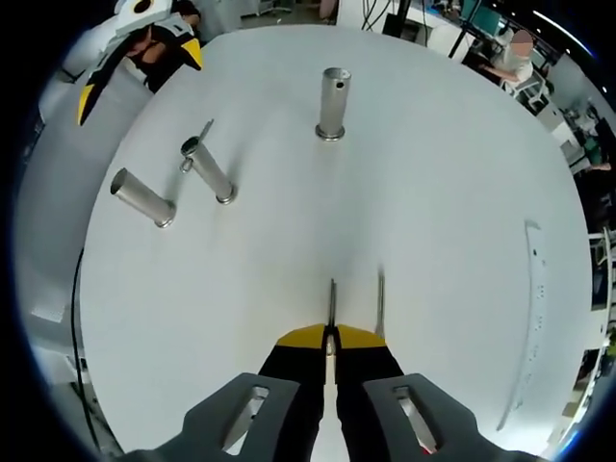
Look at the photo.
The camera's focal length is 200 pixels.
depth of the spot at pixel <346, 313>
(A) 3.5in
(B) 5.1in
(B)
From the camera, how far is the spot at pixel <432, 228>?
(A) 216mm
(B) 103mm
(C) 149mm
(C)
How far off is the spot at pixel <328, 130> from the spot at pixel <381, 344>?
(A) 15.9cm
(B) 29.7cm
(A)
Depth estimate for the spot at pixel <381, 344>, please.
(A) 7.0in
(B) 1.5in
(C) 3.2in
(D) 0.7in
(C)
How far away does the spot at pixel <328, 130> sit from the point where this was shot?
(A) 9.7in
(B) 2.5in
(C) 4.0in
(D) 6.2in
(D)
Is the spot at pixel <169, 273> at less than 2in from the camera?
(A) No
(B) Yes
(A)
